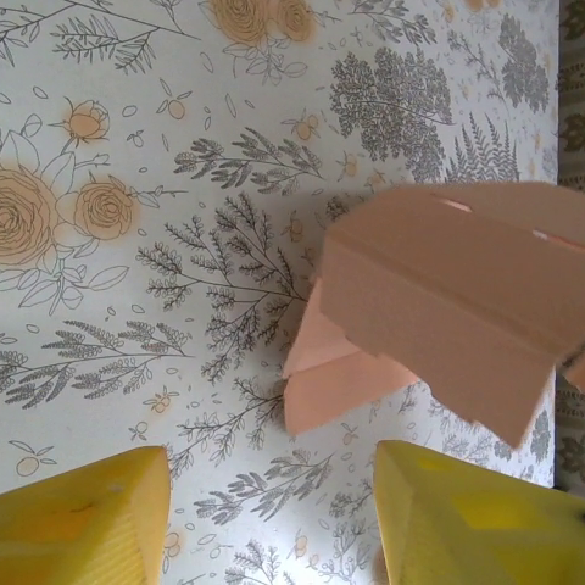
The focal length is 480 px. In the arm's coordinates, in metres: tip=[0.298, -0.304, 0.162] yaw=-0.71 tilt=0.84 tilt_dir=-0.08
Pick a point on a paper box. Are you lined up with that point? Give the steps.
Paper box: pixel (474, 289)
Spot straight below the gripper: (45, 377)
Gap right in the picture ≈ 0.091 m
Gap up in the picture ≈ 0.034 m
Picture right, in the arm's axes = (cos(yaw), sin(yaw)) = (cos(-0.71), sin(-0.71)) = (0.758, -0.652)
Picture up, in the arm's axes = (-sin(yaw), cos(yaw)) = (0.652, 0.758)
Move = gap right × picture right + gap up × picture up = 0.091 × (0.758, -0.652) + 0.034 × (0.652, 0.758) = (0.091, -0.034) m
New position = tip + move = (0.298, -0.304) + (0.091, -0.034) = (0.389, -0.338) m
Length of the move = √(0.091² + (-0.034)²) = 0.097 m
Lined up (within 0.02 m)? 0.097 ≥ 0.02, so no
